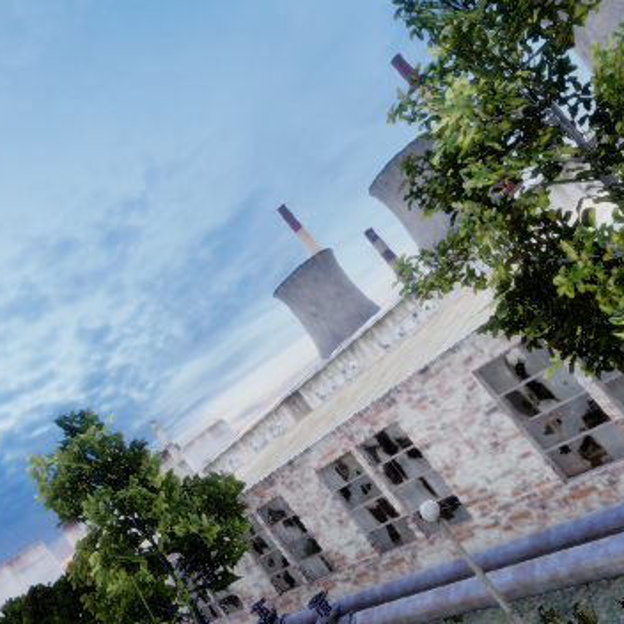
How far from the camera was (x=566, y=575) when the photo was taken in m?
9.60

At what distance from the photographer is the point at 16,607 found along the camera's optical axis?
23.6m

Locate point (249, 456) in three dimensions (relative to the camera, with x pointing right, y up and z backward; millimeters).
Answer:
(-6279, -14322, -53822)

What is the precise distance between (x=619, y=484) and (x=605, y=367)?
22.1ft

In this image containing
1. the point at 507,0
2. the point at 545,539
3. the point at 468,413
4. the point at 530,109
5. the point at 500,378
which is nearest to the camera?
the point at 507,0

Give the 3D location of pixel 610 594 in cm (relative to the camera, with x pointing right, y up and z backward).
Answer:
(527, -510, -1029)

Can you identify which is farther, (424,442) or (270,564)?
(270,564)

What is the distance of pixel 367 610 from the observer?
42.9 feet

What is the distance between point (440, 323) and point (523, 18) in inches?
461

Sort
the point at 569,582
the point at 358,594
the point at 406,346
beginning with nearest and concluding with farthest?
the point at 569,582, the point at 358,594, the point at 406,346

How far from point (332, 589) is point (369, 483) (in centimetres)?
1264

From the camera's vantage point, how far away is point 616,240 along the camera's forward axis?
4763mm

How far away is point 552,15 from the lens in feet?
20.1

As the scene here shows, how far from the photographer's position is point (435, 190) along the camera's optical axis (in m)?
7.25

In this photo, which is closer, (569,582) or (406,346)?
(569,582)

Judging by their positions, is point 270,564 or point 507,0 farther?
point 270,564

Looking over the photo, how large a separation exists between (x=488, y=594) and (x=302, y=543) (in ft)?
45.5

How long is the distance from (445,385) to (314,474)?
18.5ft

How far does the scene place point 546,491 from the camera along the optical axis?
1308 cm

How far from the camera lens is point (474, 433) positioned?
1365cm

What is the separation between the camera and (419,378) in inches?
552

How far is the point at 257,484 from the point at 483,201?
47.1ft

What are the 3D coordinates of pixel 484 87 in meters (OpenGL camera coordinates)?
(1.74, 2.26, -6.24)
